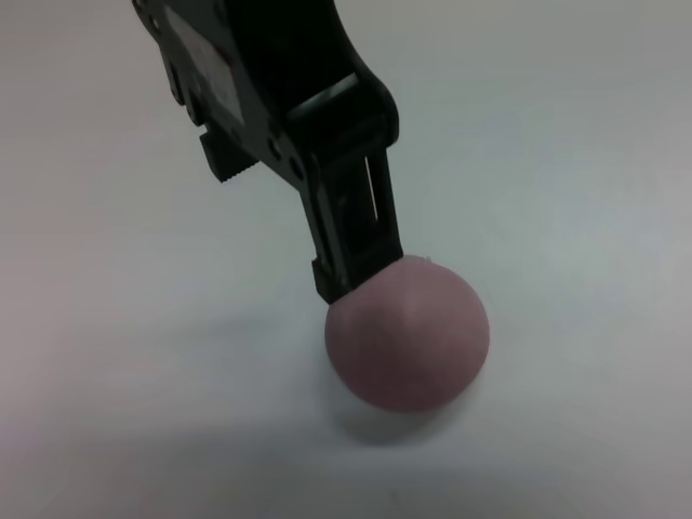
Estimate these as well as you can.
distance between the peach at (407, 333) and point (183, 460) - 119 mm.
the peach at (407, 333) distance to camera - 283 mm.
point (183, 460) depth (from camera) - 306 mm.
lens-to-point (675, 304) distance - 292 mm.
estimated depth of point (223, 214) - 327 mm.
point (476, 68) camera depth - 327 mm.
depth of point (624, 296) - 295 mm.
